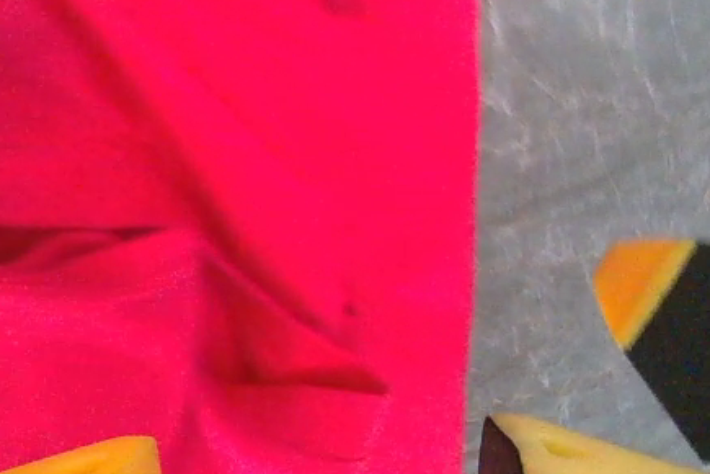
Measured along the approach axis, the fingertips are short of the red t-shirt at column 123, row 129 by 4.7 inches.
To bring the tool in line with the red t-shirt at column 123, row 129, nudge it left.
